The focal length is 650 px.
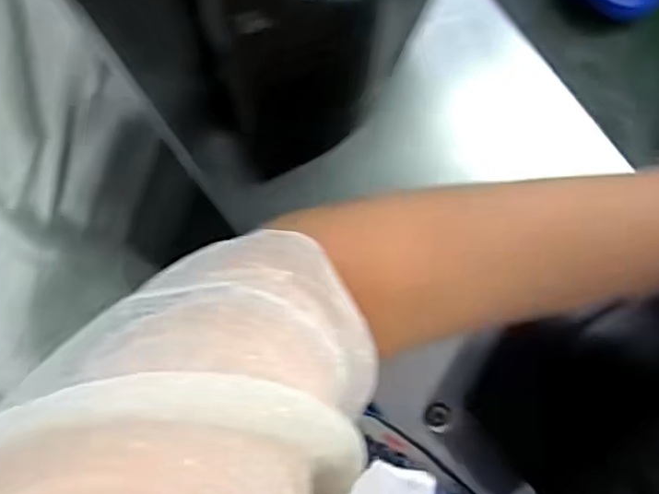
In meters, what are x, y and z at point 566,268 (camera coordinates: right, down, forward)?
(0.089, 0.008, 0.244)

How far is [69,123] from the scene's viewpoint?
1.717 feet

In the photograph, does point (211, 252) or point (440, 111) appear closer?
point (211, 252)

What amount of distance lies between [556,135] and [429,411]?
0.686 feet

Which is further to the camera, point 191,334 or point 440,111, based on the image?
point 440,111

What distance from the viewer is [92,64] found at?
52.5 cm

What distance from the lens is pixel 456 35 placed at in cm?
45.4

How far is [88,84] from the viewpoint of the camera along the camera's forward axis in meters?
0.528

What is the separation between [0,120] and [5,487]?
1.322 ft

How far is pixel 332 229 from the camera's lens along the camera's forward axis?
264 millimetres

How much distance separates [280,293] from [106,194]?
0.394 metres

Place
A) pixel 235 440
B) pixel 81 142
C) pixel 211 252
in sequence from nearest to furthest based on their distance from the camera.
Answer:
pixel 235 440 < pixel 211 252 < pixel 81 142

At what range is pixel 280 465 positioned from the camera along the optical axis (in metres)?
0.183

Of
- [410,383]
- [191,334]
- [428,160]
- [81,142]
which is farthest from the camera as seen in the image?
[81,142]

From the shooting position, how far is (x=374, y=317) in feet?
0.845

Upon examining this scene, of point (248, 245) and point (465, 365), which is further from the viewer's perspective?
point (465, 365)

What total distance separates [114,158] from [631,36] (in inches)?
16.95

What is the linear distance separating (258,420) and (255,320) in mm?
40

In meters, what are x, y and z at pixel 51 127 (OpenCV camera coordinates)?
(-0.218, -0.094, 0.507)

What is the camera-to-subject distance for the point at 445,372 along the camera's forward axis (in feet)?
1.428

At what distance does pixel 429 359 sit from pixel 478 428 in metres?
0.053

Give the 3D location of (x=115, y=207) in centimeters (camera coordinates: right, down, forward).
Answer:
(-18.9, -3.5, 57.8)

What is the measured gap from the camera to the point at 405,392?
17.08 inches
